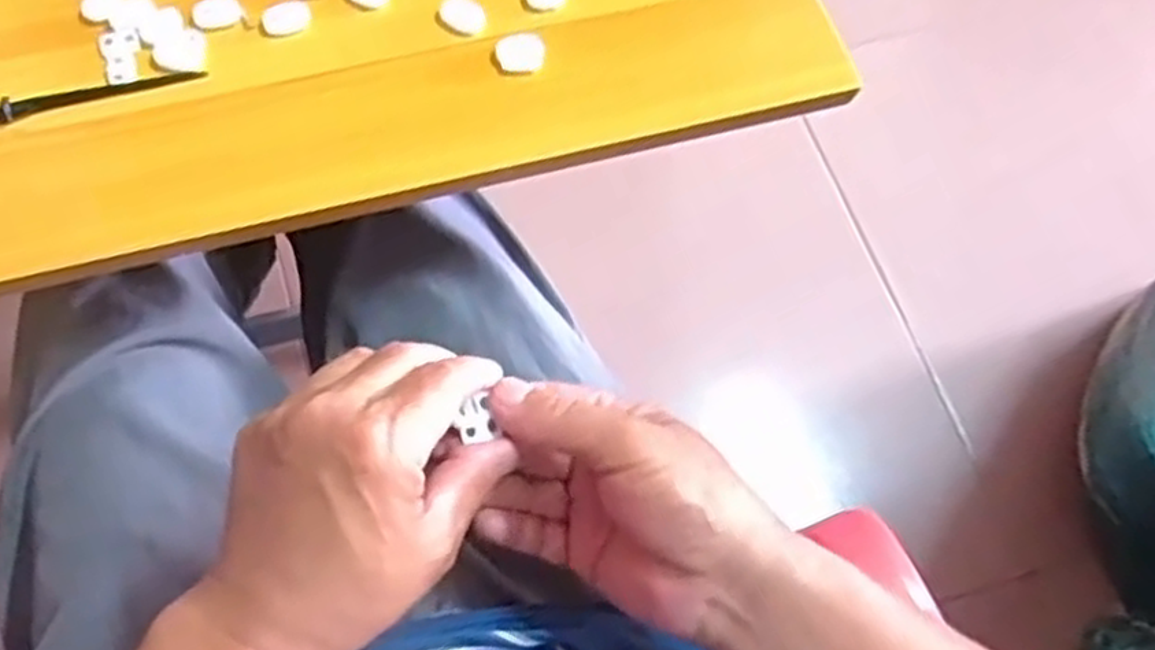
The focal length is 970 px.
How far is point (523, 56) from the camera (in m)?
0.471
